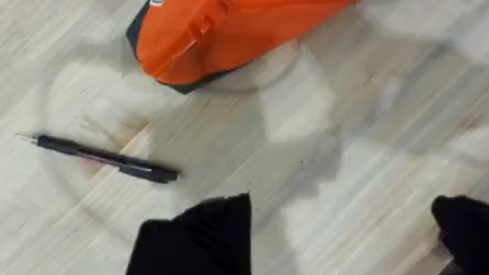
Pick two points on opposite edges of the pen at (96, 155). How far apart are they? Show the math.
True span ≈ 14.8 cm
Endpoints: (18, 133), (177, 179)
Apparent span = √((177 - 18)² + (179 - 133)²) = 166 px
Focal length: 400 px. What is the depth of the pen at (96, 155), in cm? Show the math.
Distance from the camera = focal length × true span / apparent span = 400 × 14.8 / 166 = 35.7 cm
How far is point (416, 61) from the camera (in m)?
0.426
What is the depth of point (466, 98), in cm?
44.6
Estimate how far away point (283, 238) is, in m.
0.432
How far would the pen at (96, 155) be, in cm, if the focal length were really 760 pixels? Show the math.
Distance from the camera = focal length × true span / apparent span = 760 × 14.8 / 166 = 67.8 cm
